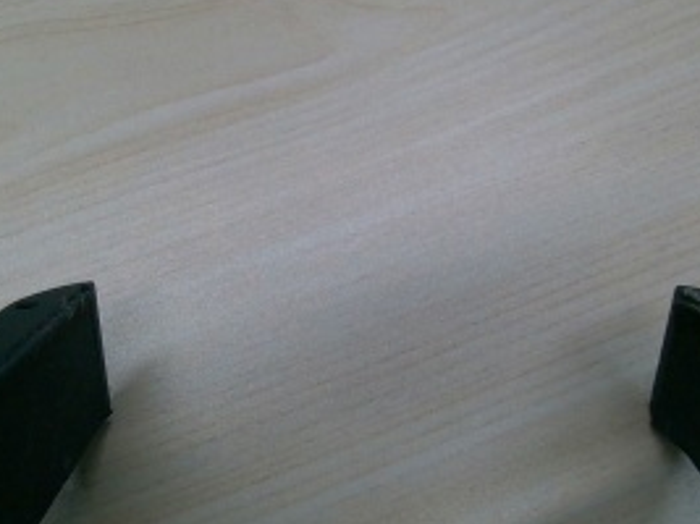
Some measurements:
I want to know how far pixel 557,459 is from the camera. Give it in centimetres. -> From where the picture was taken, pixel 557,459 is about 9.5 centimetres away.
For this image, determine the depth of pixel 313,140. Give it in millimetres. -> Pixel 313,140 appears at a camera distance of 125 millimetres.
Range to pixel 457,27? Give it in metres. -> In this image, the depth of pixel 457,27 is roughly 0.143 metres.
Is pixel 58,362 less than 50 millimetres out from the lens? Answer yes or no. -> no
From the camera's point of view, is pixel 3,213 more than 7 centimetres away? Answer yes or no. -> yes
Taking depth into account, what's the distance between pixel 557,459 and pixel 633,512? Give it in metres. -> Pixel 633,512 lies at a distance from pixel 557,459 of about 0.014 metres.
